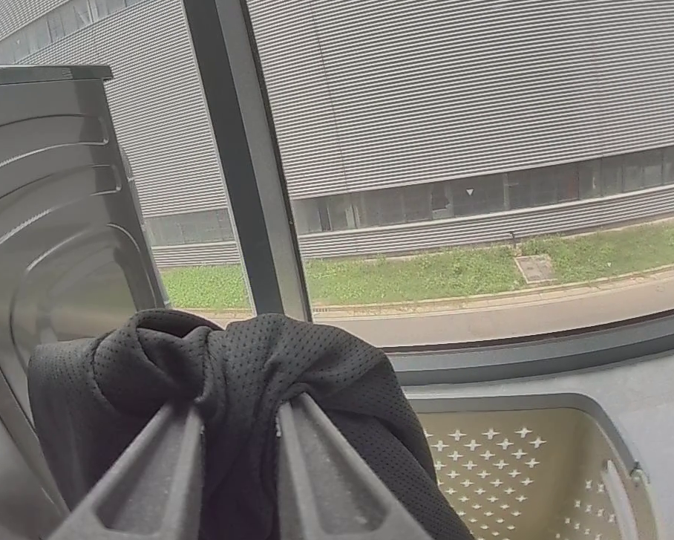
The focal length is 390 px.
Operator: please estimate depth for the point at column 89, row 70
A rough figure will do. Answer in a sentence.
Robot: Along the camera's viewing axis, the point at column 89, row 70 is 47 centimeters out.
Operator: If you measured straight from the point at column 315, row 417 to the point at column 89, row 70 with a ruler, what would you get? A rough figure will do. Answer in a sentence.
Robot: Taking depth into account, the point at column 315, row 417 and the point at column 89, row 70 are 64 centimeters apart.
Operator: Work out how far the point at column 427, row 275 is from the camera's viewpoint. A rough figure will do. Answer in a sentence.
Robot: The estimated depth of the point at column 427, row 275 from the camera is 88 centimeters.
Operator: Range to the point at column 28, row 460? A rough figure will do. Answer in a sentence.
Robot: The range from the camera to the point at column 28, row 460 is 37 centimeters.
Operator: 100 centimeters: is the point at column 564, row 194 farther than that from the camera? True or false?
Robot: false
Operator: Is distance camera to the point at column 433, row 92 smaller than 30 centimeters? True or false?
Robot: false
